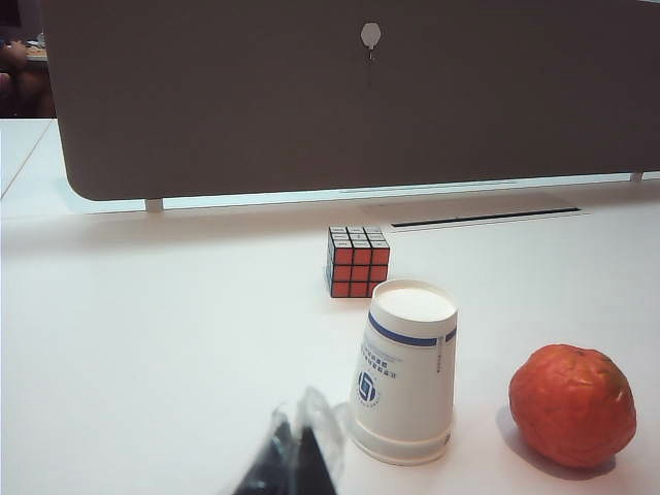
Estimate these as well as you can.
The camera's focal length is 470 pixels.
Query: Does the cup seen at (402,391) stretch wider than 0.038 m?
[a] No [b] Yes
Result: [b] Yes
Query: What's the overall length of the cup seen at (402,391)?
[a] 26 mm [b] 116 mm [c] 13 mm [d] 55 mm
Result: [b] 116 mm
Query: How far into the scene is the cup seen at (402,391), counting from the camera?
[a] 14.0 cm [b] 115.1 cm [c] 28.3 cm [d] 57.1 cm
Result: [c] 28.3 cm
